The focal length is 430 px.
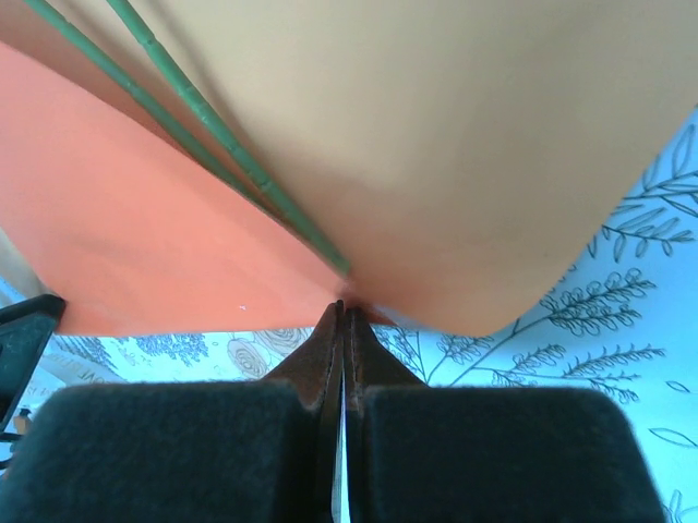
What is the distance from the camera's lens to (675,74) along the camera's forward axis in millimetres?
75

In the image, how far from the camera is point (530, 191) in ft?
0.321

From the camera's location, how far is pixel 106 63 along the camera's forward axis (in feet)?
0.458

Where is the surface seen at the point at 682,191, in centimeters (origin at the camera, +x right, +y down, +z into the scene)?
(6.5, -1.3, 8.3)

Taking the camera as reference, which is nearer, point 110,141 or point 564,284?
point 564,284

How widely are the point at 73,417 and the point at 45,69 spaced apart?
0.177m

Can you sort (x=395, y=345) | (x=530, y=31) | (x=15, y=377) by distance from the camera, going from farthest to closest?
(x=15, y=377) → (x=395, y=345) → (x=530, y=31)

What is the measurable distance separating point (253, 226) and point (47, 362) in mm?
412

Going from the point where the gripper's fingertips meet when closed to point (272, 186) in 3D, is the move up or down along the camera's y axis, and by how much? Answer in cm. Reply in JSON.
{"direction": "up", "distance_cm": 4.2}

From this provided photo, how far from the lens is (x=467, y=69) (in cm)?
9.1

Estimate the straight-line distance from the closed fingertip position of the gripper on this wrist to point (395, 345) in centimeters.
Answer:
2.0

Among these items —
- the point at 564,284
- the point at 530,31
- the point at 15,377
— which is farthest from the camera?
the point at 15,377

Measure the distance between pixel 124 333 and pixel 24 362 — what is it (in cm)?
8.5

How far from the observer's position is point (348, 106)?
0.110 metres

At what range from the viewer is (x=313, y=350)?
0.329ft

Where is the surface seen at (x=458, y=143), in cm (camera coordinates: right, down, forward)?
(2.5, -2.7, 10.0)

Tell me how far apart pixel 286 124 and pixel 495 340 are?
0.087 metres

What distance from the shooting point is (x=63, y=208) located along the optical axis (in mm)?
214

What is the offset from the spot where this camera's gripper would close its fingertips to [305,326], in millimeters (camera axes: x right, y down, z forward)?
(-16, 7, 21)

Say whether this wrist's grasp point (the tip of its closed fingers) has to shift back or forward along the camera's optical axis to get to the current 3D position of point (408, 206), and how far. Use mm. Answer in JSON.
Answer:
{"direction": "back", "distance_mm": 33}

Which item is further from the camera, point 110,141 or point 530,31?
point 110,141

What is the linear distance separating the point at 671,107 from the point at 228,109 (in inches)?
4.40

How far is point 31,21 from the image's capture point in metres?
0.150

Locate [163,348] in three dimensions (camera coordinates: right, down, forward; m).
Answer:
(-0.114, 0.054, 0.259)

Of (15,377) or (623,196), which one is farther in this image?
(15,377)

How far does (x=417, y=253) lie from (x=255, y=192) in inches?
2.34

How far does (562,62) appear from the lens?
0.082 metres
